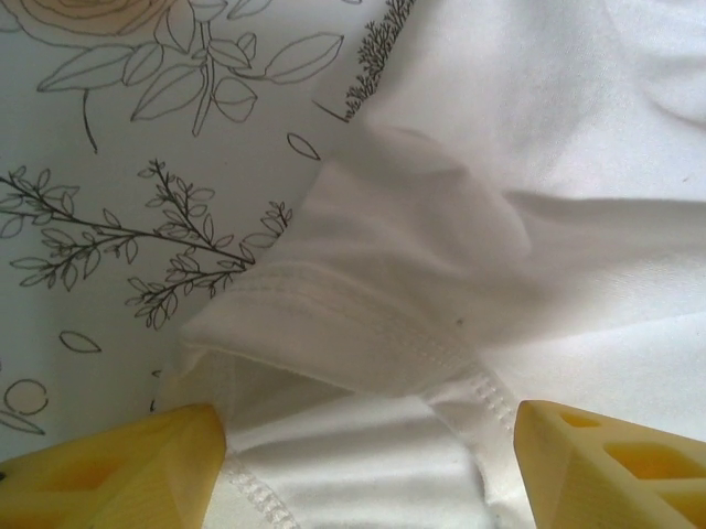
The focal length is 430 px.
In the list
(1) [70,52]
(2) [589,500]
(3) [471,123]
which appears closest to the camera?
(2) [589,500]

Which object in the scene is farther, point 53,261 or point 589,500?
point 53,261

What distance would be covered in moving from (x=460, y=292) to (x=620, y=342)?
0.186ft

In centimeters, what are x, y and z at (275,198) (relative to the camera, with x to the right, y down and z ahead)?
(-1.8, -1.5, 9.7)

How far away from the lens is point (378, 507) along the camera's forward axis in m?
0.109

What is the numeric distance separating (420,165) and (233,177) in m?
0.046

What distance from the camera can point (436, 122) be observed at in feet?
0.360

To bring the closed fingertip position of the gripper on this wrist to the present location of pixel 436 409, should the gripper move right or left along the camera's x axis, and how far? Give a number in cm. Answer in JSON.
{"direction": "right", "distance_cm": 1.9}

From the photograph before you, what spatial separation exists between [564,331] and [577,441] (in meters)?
0.058

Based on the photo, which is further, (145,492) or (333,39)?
(333,39)

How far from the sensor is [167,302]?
9.2 centimetres

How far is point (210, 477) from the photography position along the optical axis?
9.2cm

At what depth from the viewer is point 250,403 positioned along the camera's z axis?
9.7cm

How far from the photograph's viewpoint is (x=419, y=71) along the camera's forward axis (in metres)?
0.106

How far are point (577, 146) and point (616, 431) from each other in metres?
0.081

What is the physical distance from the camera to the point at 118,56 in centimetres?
8.8

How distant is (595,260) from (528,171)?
0.035 meters

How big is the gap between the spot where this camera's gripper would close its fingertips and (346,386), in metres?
0.011

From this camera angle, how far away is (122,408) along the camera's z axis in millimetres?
90

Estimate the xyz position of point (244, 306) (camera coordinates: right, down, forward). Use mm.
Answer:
(-25, 9, 97)

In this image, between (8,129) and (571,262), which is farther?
(571,262)

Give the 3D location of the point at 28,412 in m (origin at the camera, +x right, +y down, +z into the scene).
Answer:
(-0.066, 0.030, 0.086)

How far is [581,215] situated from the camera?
0.126 metres

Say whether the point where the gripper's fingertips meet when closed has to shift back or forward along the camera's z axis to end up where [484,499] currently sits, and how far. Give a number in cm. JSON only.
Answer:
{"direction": "forward", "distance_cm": 2.3}

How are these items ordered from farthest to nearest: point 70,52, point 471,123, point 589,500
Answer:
point 471,123
point 70,52
point 589,500

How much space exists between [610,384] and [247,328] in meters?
0.109

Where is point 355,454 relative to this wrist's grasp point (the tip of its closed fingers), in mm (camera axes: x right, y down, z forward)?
(-2, 12, 12)
